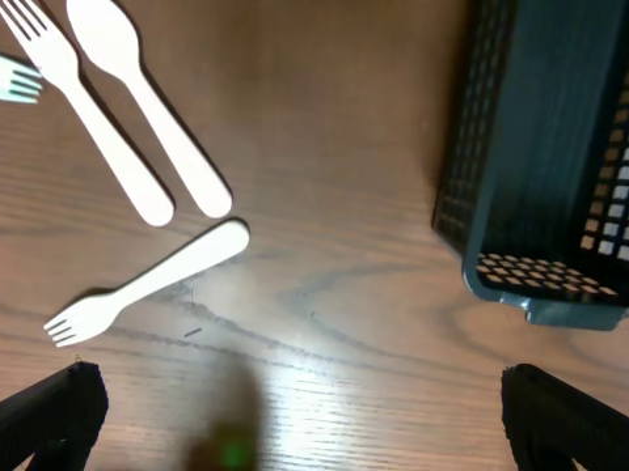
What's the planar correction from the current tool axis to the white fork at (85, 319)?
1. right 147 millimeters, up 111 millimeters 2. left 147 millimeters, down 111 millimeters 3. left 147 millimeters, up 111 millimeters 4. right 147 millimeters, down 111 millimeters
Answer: 2
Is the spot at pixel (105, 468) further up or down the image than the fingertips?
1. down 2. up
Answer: 1
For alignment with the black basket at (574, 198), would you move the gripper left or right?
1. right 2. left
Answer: 1
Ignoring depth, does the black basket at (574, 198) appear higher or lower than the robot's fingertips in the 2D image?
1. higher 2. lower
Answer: 1
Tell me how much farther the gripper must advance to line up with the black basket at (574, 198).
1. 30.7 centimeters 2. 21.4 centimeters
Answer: 2
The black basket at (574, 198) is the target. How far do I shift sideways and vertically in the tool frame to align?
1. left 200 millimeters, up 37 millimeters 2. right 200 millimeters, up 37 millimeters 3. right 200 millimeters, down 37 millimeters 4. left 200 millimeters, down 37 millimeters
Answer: 3
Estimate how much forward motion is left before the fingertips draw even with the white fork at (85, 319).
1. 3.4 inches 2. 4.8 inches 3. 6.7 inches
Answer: 3
